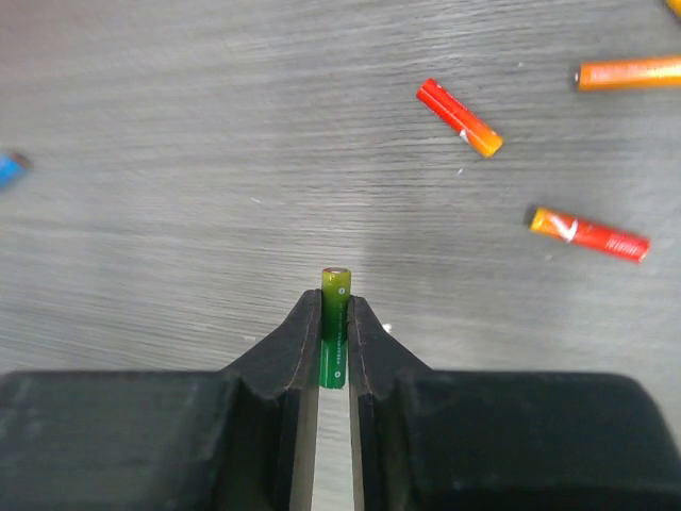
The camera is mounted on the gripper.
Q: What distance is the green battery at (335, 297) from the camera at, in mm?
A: It's about 140mm away.
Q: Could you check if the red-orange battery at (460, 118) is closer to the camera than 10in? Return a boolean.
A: true
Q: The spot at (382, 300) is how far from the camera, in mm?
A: Roughly 207mm.
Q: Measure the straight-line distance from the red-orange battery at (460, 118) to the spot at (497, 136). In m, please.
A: Around 0.017m, point to point.
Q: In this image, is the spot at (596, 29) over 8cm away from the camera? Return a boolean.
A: true
